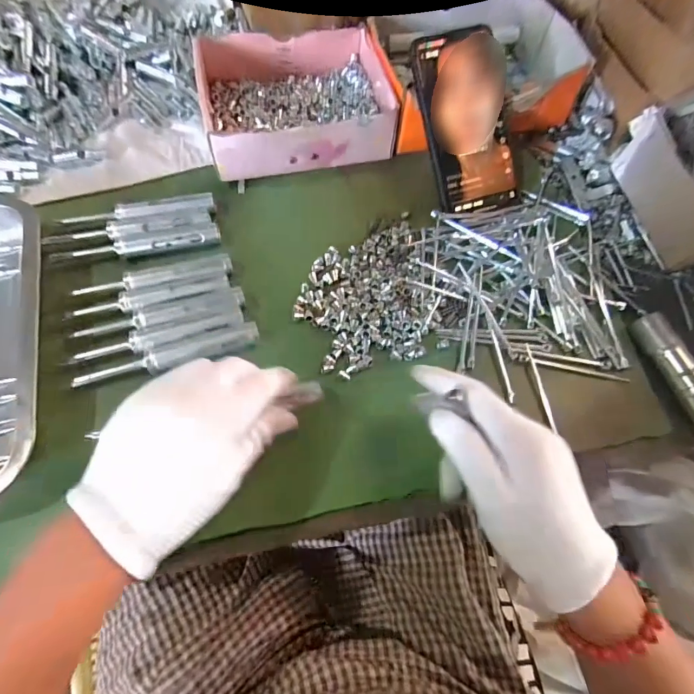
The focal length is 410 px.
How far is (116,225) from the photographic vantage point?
1.201 feet

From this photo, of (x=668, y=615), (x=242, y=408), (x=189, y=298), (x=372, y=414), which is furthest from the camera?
(x=668, y=615)

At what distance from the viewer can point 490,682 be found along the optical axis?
346 mm

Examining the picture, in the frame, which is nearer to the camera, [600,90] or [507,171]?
[507,171]

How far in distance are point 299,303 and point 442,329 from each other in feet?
0.404

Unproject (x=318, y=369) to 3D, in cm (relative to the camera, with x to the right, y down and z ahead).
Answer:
(-2.3, 1.8, 33.4)

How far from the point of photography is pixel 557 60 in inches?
16.65

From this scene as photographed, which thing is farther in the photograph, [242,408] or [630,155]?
[630,155]

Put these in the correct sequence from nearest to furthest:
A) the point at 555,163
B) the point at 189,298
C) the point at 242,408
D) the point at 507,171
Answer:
the point at 242,408
the point at 189,298
the point at 507,171
the point at 555,163

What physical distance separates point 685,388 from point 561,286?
4.64 inches

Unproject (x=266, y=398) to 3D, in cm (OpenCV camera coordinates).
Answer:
(-5.0, 3.2, 25.5)

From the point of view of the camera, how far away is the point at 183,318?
335 millimetres

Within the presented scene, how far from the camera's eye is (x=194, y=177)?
400 millimetres

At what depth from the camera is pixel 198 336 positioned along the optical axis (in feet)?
1.088

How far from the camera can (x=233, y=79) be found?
427 millimetres

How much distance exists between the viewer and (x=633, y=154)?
371 mm

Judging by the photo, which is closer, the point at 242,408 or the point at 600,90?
the point at 242,408

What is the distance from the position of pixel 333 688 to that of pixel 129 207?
0.435 metres

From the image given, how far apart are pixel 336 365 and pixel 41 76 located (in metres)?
0.437

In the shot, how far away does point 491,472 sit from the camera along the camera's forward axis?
22.8 centimetres

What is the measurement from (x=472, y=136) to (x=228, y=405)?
0.315 meters

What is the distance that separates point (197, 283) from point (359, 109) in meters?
0.246

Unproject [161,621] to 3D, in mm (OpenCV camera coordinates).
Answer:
(-169, 250, 374)
